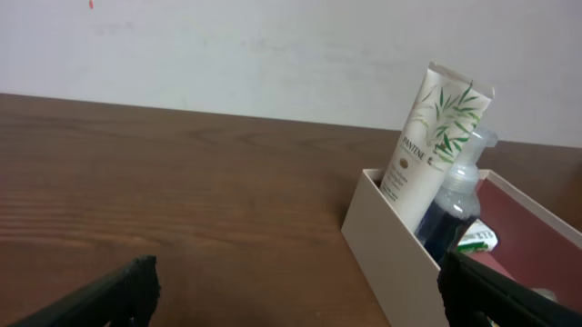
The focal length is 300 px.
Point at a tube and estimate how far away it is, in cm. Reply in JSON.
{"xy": [451, 103], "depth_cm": 22.8}
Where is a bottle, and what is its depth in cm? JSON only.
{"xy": [453, 213], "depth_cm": 27.5}
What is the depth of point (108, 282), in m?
0.08
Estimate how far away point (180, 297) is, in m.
0.26
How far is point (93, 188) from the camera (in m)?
0.35
